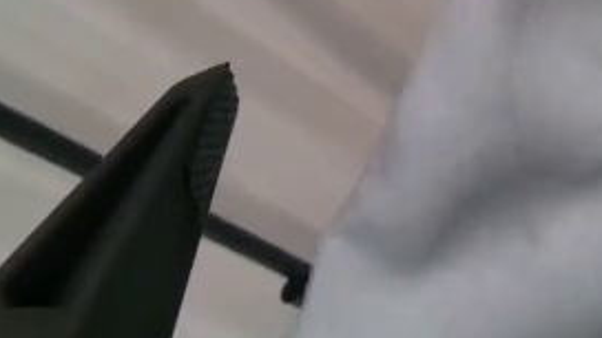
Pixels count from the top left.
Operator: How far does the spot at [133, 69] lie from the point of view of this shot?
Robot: 124.5 cm
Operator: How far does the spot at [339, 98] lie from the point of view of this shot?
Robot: 141.6 cm
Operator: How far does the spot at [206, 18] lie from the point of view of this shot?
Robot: 124.1 cm
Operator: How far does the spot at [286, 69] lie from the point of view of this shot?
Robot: 134.2 cm
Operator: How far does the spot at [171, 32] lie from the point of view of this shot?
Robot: 123.4 cm
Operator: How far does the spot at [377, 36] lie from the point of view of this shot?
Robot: 137.1 cm
